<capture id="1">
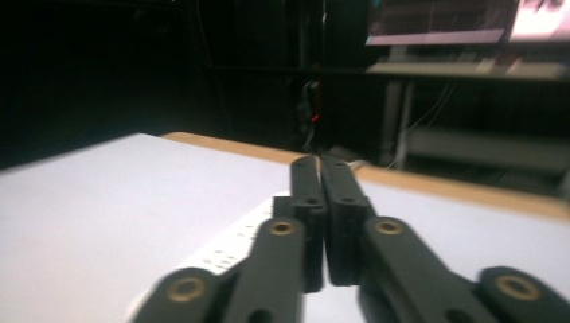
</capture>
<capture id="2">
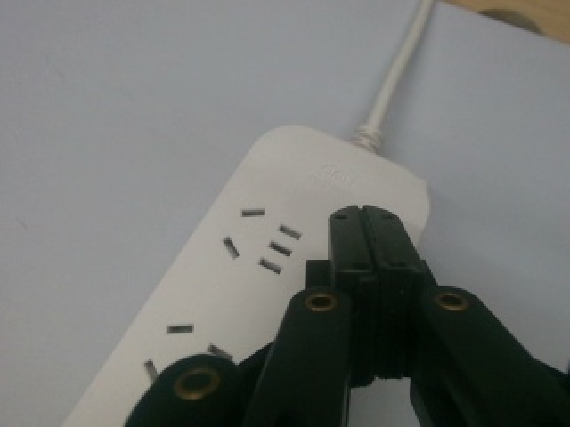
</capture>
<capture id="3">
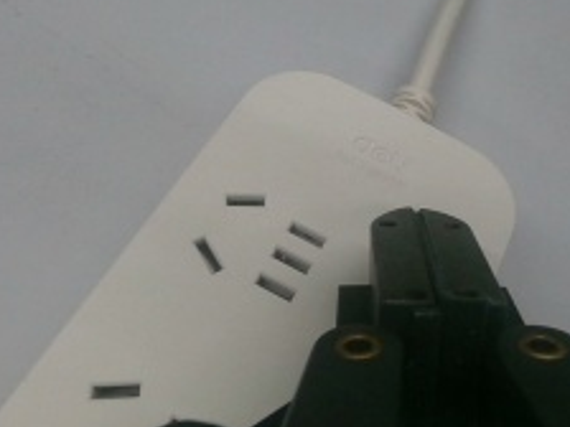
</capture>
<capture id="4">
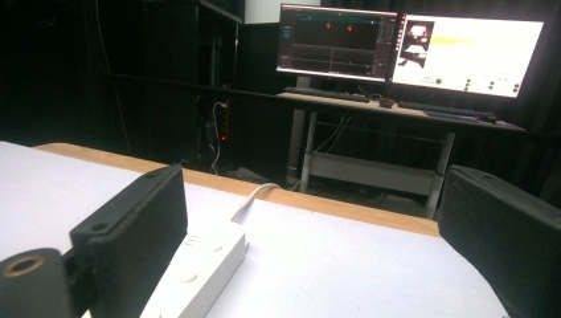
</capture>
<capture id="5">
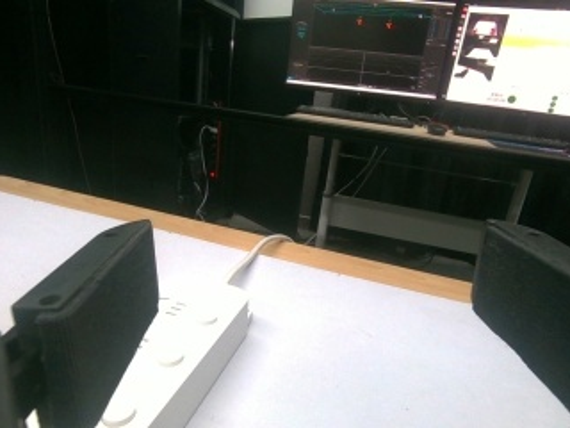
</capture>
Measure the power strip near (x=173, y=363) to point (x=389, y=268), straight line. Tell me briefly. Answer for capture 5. Straight line: 0.34 meters.
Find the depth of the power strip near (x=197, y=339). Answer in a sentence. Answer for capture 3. The power strip near (x=197, y=339) sits about 0.10 meters away.
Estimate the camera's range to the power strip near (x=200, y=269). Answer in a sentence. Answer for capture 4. The camera is 0.23 meters from the power strip near (x=200, y=269).
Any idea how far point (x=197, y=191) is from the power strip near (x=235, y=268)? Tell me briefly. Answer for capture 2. Looks like 0.06 meters.
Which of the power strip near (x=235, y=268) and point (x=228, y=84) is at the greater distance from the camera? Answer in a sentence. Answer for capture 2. Point (x=228, y=84) is deeper.
